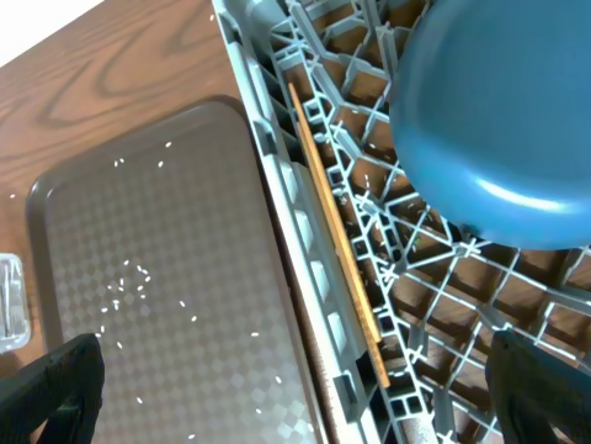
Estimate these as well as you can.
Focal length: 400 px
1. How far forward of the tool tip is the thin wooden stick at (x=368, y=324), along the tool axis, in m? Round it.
Estimated 0.19 m.
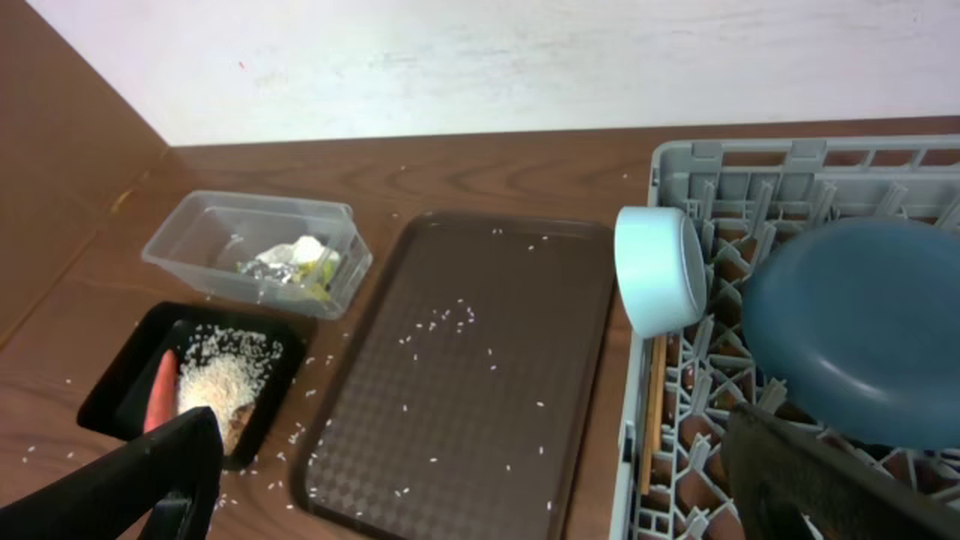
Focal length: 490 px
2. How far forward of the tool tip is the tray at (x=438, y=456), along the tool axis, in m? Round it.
Estimated 0.31 m.
